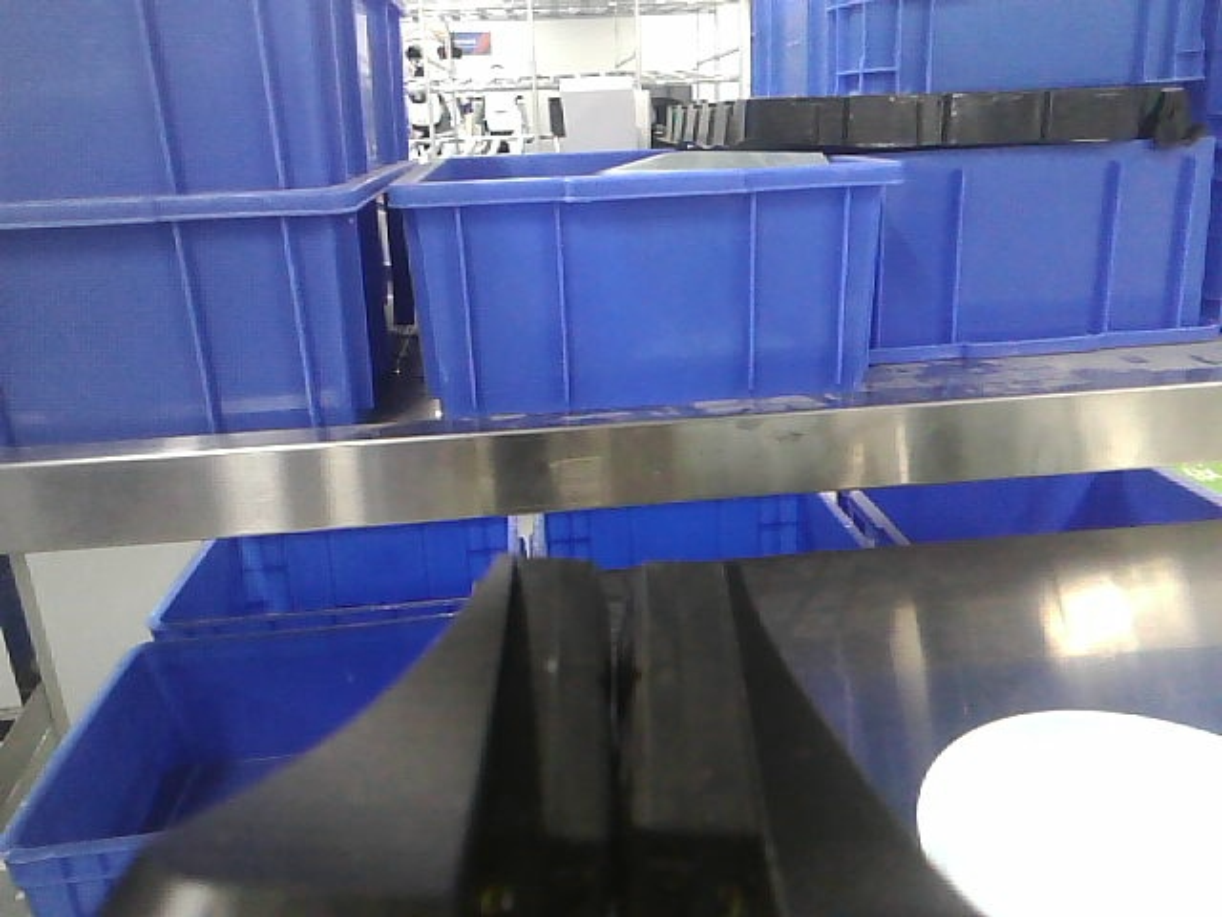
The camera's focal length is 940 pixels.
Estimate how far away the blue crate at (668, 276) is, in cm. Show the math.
True size ≈ 32.2 cm
Endpoints: (415, 289), (873, 267)
Size in pixels = √((873 − 415)² + (289 − 267)²) = 459 px
Distance from the camera = focal length × true size / size in pixels = 940 × 32.2 / 459 = 65.9 cm
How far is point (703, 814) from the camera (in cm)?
7.4
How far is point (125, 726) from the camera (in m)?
1.002
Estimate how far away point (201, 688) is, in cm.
109.8
